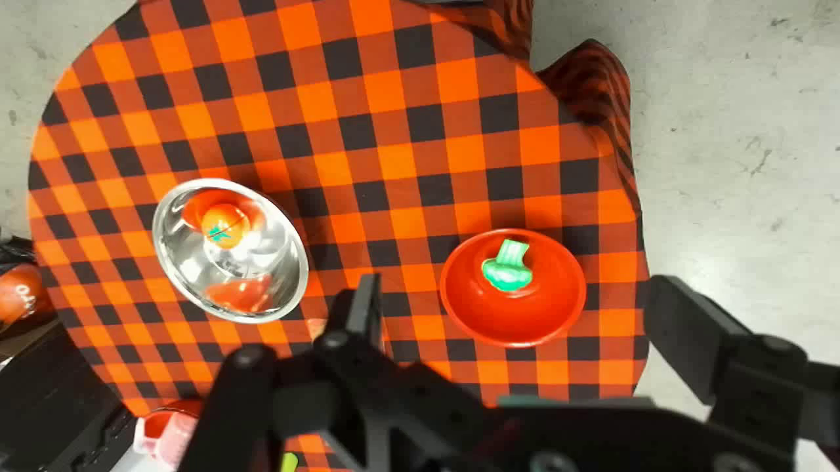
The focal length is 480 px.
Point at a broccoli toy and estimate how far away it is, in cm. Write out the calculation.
Pixel: (507, 265)
Opposite edges: (492, 286), (526, 251)
Span in pixels = √((526 - 492)² + (286 - 251)²) = 49 px
Physical span ≈ 5.6 cm
Distance from the camera = focal length · physical span / span in pixels = 480 · 5.6 / 49 = 54.9 cm
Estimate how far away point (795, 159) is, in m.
1.192
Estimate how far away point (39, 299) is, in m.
1.614
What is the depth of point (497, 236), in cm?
57.7
